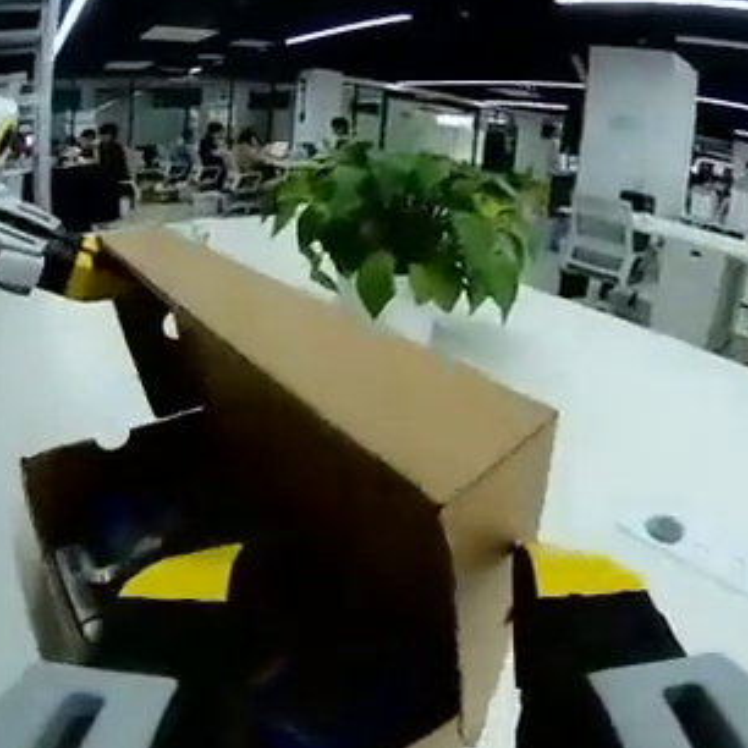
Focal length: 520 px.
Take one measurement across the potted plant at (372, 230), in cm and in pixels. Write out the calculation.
True span ≈ 35.6 cm
Edge pixels: (267, 198), (520, 275)
Span in the image = √((520 - 267)² + (275 - 198)²) = 264 px
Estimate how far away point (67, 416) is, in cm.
50.1
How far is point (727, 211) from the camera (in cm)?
432.0
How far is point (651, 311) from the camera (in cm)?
287.3
